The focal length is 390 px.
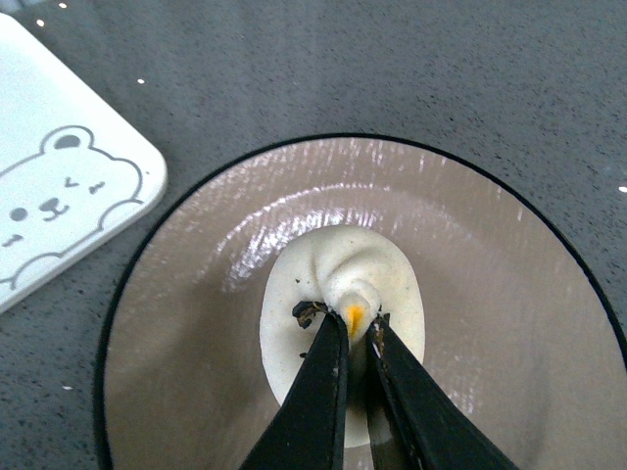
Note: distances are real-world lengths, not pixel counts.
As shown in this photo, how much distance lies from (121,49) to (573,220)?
38.4cm

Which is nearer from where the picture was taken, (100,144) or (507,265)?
(507,265)

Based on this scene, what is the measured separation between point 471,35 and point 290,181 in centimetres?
26.1

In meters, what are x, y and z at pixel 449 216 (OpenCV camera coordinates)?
(0.074, -0.013, 0.212)

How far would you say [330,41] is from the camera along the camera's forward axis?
347 mm

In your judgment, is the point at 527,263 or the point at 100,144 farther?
the point at 100,144

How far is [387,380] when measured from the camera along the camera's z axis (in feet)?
0.242

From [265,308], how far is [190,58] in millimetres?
299

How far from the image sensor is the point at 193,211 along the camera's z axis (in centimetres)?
19.6

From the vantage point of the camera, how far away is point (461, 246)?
208mm

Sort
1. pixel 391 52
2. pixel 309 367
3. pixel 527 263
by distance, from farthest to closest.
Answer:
pixel 391 52 → pixel 527 263 → pixel 309 367

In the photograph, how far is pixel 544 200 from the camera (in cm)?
26.0

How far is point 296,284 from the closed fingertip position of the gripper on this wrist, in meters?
0.017

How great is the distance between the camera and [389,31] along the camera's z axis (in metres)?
0.355

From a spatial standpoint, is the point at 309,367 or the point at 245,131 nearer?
the point at 309,367

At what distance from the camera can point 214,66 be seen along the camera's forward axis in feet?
1.079

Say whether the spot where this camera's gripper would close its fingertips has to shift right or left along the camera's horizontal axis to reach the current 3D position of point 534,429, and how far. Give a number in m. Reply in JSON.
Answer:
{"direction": "right", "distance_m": 0.083}

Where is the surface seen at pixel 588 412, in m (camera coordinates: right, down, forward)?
(0.113, 0.071, 0.159)

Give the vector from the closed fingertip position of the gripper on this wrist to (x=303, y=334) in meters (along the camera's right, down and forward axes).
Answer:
(-0.013, 0.006, 0.000)

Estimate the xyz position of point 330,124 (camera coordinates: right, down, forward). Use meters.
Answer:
(0.013, -0.087, 0.292)

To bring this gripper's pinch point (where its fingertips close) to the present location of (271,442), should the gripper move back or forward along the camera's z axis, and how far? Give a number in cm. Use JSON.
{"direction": "back", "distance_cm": 4.2}

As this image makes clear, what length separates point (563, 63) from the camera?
336 mm

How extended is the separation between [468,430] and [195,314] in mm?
146

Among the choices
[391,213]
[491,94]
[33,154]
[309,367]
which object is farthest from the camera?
[491,94]

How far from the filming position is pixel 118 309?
16.7cm

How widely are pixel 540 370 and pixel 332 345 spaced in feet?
0.455

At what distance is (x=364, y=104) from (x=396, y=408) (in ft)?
0.897
